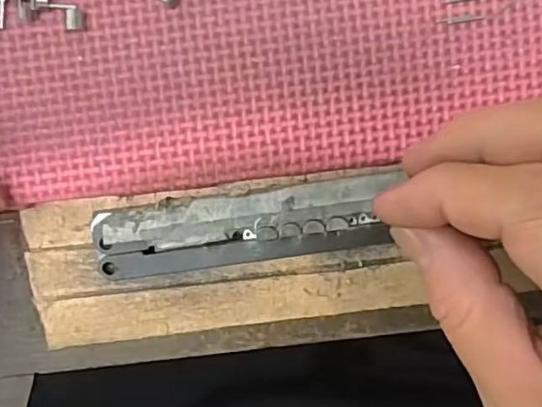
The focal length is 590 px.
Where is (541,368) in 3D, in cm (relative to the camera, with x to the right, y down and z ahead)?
(6.5, 4.0, 14.2)

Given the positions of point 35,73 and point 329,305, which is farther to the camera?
point 329,305

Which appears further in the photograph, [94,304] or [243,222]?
[94,304]

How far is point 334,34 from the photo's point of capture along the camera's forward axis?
0.192 m

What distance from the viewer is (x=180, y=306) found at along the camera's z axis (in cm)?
20.7

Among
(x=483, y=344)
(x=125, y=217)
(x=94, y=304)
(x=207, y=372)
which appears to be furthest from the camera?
(x=207, y=372)

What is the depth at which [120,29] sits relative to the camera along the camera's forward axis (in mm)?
189

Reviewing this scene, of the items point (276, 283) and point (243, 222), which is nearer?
point (243, 222)

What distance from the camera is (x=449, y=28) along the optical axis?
19.3cm

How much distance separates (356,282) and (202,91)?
0.279 ft

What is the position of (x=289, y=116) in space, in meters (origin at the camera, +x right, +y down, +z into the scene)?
(0.006, -0.028, 0.193)

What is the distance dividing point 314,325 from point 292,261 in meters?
0.024

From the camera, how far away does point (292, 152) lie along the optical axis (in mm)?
194

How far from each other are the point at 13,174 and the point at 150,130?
4.7cm

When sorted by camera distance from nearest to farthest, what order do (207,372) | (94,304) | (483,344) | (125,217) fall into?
(483,344)
(125,217)
(94,304)
(207,372)

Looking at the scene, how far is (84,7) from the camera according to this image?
7.37 inches

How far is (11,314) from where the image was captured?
0.209m

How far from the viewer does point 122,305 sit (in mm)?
207

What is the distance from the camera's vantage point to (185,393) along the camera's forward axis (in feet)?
1.033

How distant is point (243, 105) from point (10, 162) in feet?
0.255

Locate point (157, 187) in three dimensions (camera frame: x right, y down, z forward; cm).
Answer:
(-3.8, -0.5, 19.4)

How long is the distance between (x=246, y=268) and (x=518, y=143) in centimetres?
10.2

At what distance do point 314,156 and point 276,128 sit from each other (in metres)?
0.016
